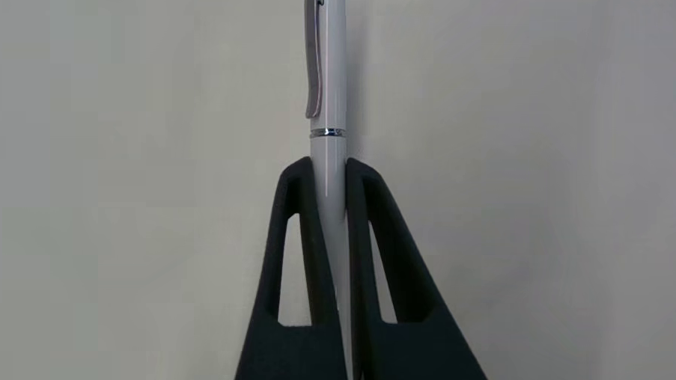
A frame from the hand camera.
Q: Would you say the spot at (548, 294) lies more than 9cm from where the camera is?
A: Yes.
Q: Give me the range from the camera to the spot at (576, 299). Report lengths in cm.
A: 15.8cm.
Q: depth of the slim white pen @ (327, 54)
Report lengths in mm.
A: Depth: 129mm.
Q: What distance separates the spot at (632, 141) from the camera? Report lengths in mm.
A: Maybe 160mm.
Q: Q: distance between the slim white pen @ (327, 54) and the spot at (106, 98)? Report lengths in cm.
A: Just about 9.2cm.
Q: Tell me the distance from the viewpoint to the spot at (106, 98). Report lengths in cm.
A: About 17.1cm from the camera.
